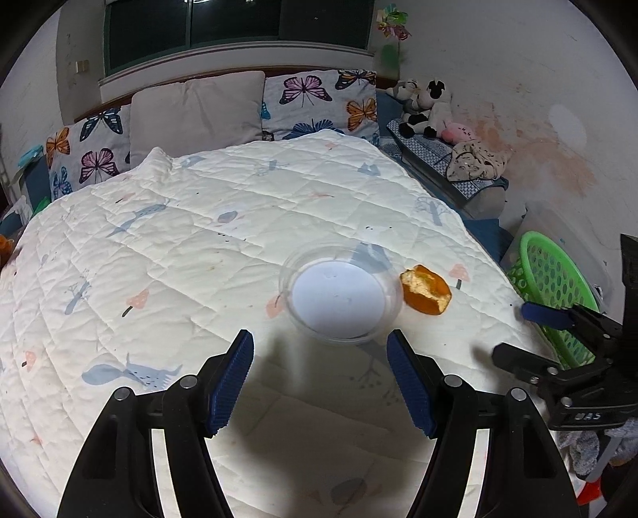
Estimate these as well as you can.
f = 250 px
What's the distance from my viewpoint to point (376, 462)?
11.4 centimeters

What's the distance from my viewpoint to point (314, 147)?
39.6 centimeters

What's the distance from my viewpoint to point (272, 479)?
10.3 centimeters

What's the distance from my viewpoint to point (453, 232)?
27.2 centimeters

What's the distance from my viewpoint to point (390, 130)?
111.5 centimeters

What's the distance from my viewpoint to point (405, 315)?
18.7 centimeters

